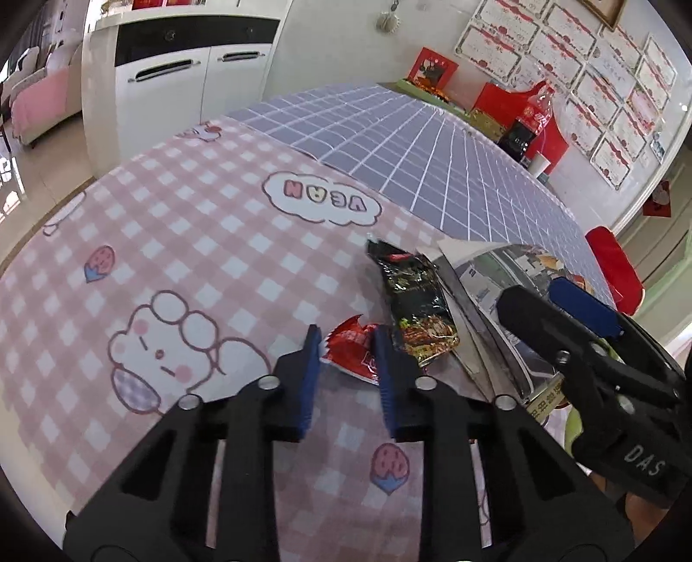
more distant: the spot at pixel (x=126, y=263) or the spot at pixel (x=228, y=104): spot at pixel (x=228, y=104)
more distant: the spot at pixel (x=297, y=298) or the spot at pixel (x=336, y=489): spot at pixel (x=297, y=298)
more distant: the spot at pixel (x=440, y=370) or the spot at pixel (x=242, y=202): spot at pixel (x=242, y=202)
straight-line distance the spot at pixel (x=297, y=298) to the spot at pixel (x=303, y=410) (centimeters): 8.0
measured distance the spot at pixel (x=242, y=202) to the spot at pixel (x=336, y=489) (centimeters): 18.0
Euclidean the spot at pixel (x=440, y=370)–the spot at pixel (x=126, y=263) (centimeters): 19.5
